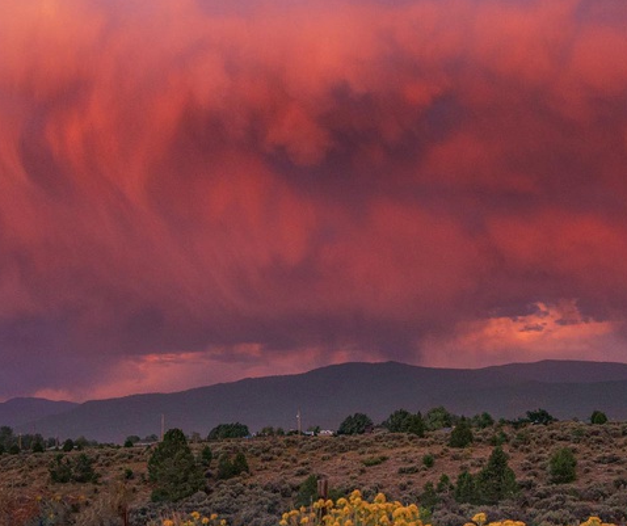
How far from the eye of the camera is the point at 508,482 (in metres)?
27.3

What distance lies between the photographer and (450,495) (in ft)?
95.6

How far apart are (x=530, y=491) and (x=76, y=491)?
1006 inches

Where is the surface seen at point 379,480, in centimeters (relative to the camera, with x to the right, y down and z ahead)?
(341, 1127, 3820)

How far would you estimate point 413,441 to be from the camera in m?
55.0

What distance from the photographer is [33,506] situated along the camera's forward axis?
3749 cm

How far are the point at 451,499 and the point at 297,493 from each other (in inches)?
295

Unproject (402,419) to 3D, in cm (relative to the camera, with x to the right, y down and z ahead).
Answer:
(826, 1458, 6860)

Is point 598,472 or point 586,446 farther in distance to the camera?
point 586,446

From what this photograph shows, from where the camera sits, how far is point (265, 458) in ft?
167

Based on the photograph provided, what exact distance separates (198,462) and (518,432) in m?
23.5

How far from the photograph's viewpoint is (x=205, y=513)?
29240 mm

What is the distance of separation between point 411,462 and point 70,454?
102ft

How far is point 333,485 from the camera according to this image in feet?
124

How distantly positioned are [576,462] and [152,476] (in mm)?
22270

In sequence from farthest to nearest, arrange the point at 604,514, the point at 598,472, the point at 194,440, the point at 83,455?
the point at 194,440 → the point at 83,455 → the point at 598,472 → the point at 604,514

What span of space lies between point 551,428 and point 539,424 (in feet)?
25.9

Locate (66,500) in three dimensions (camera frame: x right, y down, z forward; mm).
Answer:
(-12968, 12412, 38263)

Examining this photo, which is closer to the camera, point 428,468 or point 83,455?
point 428,468

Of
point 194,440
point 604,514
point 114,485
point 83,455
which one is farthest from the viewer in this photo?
point 194,440

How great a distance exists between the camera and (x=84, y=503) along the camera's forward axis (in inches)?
1475

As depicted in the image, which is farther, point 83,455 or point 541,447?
point 83,455

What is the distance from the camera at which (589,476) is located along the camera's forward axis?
33.6m
